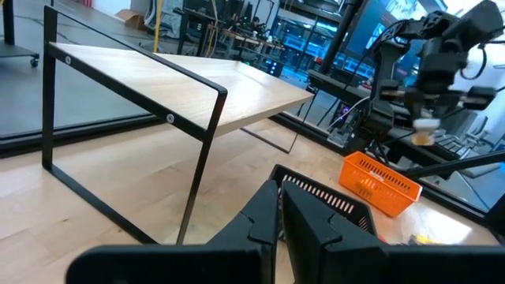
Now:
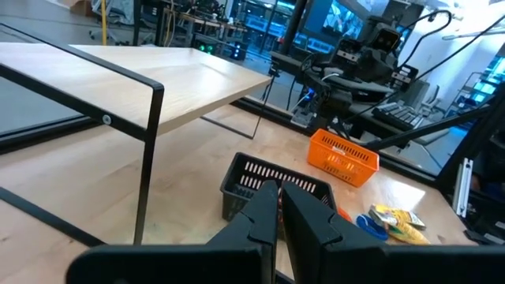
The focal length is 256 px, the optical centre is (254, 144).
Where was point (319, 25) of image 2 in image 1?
[361, 47]
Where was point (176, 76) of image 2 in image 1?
[227, 85]
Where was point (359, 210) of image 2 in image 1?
[397, 238]
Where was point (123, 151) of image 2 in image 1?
[167, 152]
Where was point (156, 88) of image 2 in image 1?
[221, 92]
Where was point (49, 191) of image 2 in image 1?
[102, 182]
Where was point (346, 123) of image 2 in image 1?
[384, 146]
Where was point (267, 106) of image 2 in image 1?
[305, 122]
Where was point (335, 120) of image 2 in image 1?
[372, 142]
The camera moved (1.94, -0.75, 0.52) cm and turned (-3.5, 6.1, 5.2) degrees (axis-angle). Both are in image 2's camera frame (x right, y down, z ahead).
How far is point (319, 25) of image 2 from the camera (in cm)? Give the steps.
Match in image 1: (361, 47)
Lens distortion: small
Without the rotation = (361, 47) rotated by (3.5, -6.1, -5.2) degrees = (323, 25)
Shift in x = 323 - 319 = 4 px, too small to triangulate
Depth by eye ≈ 109.7 cm
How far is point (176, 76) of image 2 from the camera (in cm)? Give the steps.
Match in image 1: (227, 85)
Lens distortion: small
Without the rotation = (227, 85) rotated by (3.5, -6.1, -5.2) degrees = (192, 71)
Shift in x = 192 - 176 = 16 px
Pixels from centre = 192 - 254 = -62 px
Depth = (focal length · move right - pixels from centre · move ahead) / shift = (256 · 1.94 - (-62) · 0.52) / 16 = (496.64 - (-32.24)) / 16 = 528.88 / 16 = 33.1 cm
